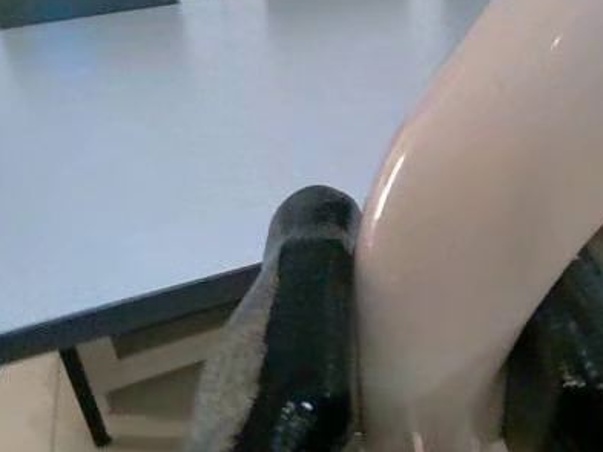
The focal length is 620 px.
(1) Judging from the image, how far is the cream dustpan handle @ column 566, row 111 from the surface at column 184, row 278? Give it in centimetres. A rough figure will do. Answer in JSON.
Solution: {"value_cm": 25}
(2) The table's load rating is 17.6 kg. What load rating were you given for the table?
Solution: 17.6 kg
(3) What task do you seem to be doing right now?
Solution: Gripping a smooth, curved object
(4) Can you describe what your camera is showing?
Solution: Dark gripper fingers are on either side of a glossy, curved, pale object, with a light tabletop behind it and a tiled floor below.
(5) Please verify whether the lens is less than 3.7 centimeters from the cream dustpan handle @ column 566, row 111. Answer in JSON.
Solution: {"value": false}
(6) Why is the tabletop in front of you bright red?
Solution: The tabletop isn't red; it's a pale bluish white.
(7) Camera-wise, the surface at column 184, row 278 or the surface at column 60, row 437, which is closer? Answer in JSON.
Solution: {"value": "surface at column 184, row 278"}
(8) Along the viewing direction, how far away is the surface at column 365, row 380? Give it in centimetres. A rough figure will do. Answer in JSON.
Solution: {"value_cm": 7}
